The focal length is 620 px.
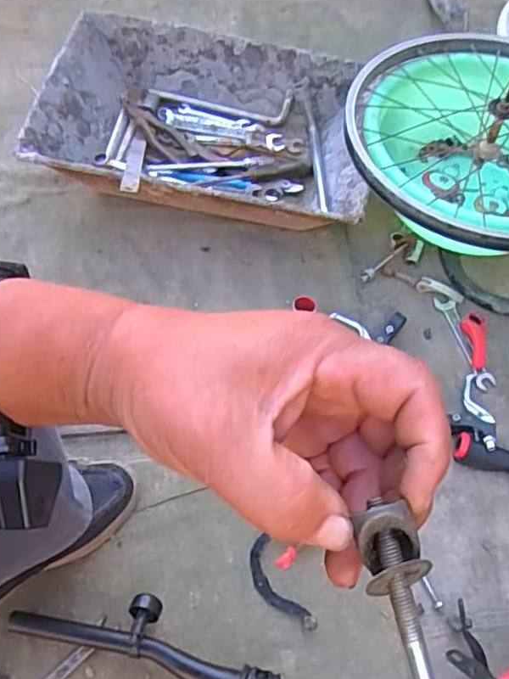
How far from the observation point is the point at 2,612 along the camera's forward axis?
0.683 m

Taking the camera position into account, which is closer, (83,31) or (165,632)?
(165,632)

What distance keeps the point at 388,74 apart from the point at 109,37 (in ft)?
1.430

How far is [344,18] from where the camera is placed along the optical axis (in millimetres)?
1129

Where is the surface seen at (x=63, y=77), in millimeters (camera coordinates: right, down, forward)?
(-274, -376, 927)

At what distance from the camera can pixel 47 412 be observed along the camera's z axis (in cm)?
25.7

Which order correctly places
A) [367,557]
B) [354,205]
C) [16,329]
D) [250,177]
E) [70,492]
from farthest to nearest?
[250,177], [354,205], [70,492], [16,329], [367,557]

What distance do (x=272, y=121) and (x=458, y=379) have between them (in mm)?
507

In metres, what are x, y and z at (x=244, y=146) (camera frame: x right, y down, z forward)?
(-0.014, -0.299, 0.981)

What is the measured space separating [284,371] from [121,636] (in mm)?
545

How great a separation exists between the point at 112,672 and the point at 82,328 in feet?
1.827

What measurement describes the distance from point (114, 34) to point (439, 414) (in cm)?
96.6

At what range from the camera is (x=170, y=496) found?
754 millimetres

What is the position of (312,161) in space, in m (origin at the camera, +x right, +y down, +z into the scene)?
(0.090, -0.271, 0.960)

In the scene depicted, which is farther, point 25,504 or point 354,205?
point 354,205

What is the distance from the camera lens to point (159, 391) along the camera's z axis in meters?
0.216

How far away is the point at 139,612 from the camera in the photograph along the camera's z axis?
2.130 feet

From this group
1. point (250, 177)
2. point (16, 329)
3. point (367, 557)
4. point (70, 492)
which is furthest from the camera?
point (250, 177)

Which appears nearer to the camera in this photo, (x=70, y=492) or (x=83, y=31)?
(x=70, y=492)

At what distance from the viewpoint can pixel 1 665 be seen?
654mm

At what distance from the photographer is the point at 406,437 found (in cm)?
21.2

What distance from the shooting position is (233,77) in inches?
39.01

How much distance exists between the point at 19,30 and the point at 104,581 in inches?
36.94
